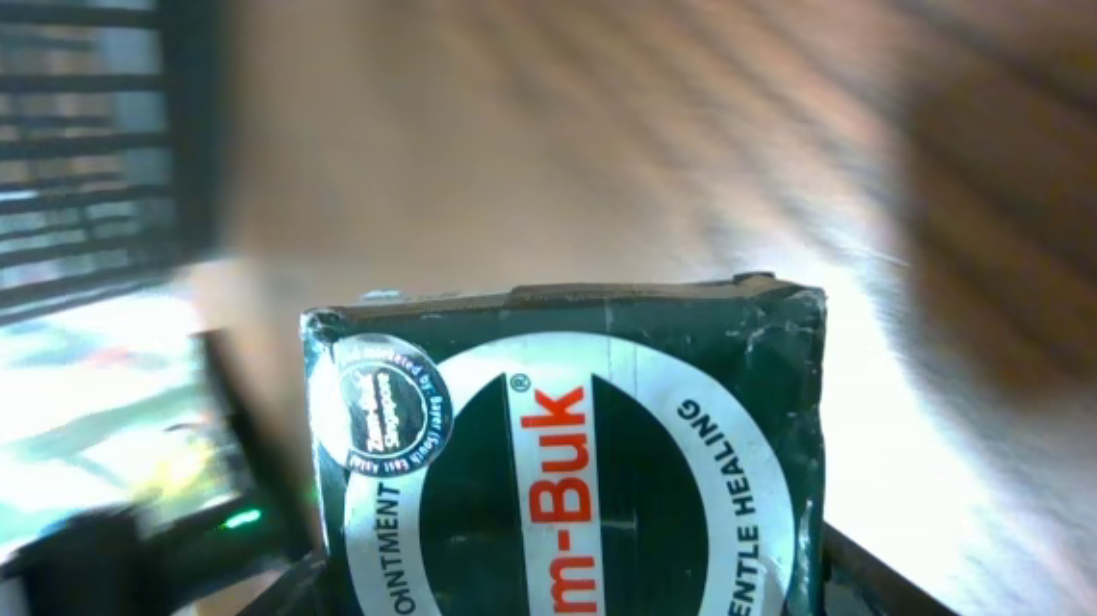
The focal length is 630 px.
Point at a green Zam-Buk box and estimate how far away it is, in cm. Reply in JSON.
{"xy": [568, 443], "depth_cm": 7.1}
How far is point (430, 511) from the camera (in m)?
0.073
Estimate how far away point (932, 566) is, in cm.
12.1
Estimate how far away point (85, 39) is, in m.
0.338
